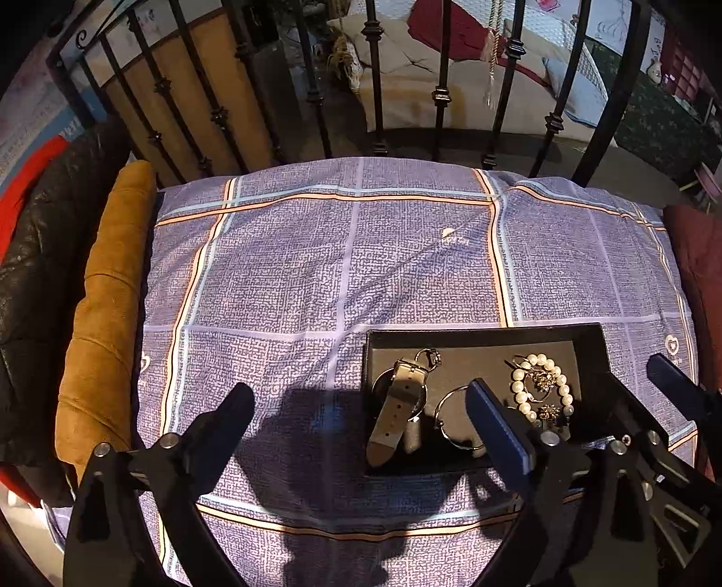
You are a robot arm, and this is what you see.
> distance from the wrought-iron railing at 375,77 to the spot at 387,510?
0.570 m.
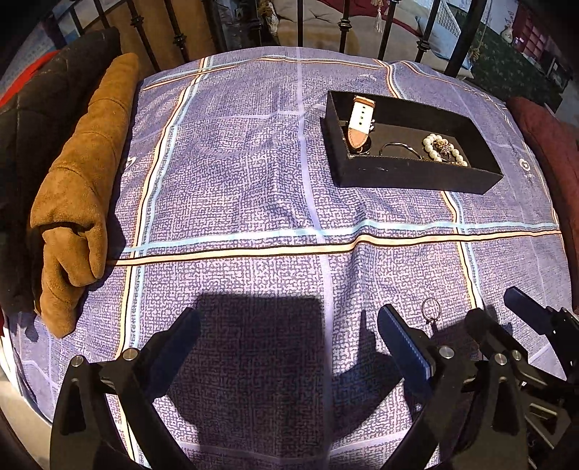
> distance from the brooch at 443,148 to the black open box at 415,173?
0.099 m.
